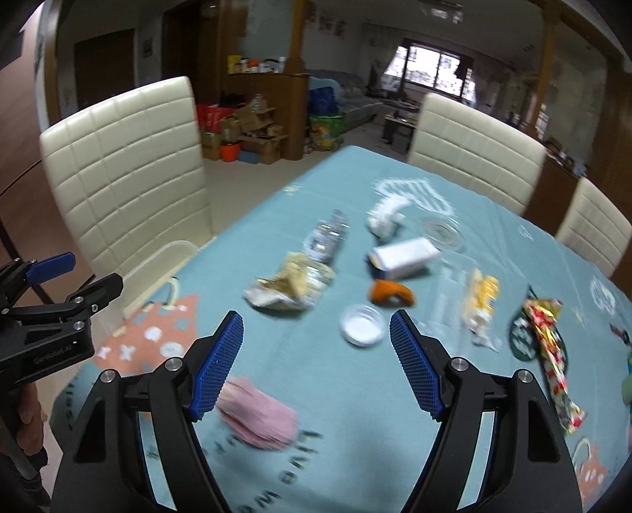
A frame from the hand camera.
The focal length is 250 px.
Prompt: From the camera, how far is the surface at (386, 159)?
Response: 55.6 centimetres

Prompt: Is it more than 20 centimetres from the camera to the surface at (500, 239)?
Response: yes

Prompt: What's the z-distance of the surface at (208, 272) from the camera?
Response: 26.1 centimetres

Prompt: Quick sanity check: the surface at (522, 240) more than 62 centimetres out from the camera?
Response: no

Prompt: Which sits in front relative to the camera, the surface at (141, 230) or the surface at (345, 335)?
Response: the surface at (345, 335)

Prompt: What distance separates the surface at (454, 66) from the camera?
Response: 348.2 centimetres

